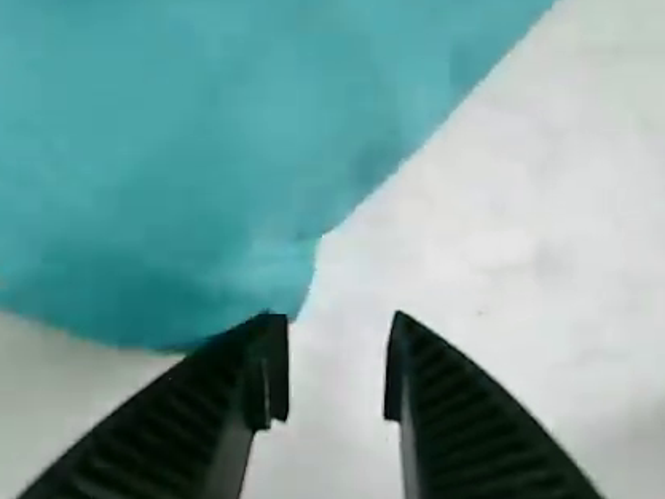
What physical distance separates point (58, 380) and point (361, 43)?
8.5cm

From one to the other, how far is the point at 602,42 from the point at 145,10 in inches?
3.21

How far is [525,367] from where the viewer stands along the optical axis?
173 millimetres

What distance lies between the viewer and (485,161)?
0.14 meters

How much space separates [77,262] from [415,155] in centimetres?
6.4

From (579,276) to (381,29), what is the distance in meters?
0.08

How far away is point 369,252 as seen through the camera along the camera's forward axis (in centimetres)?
14.5

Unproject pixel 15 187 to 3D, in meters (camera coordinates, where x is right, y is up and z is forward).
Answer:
(-0.050, 0.010, 0.112)

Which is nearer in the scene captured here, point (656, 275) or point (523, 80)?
point (523, 80)

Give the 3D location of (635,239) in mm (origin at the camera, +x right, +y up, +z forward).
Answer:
(67, 2, 161)

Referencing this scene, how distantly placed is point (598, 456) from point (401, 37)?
0.466 feet

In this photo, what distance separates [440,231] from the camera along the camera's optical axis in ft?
0.48

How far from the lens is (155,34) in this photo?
10.6 centimetres

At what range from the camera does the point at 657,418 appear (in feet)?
0.66

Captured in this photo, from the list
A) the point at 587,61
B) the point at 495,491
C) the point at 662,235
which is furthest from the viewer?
the point at 662,235

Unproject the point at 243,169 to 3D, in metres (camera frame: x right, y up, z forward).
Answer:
(-0.015, 0.014, 0.123)

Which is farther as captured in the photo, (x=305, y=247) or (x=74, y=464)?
(x=305, y=247)

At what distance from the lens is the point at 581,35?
0.13 meters

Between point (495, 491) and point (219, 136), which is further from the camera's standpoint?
point (219, 136)

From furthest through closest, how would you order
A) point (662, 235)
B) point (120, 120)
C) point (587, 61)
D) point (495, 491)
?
point (662, 235), point (587, 61), point (120, 120), point (495, 491)

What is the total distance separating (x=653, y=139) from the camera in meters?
0.15

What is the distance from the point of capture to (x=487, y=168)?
0.14m

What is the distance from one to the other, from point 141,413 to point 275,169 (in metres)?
0.05
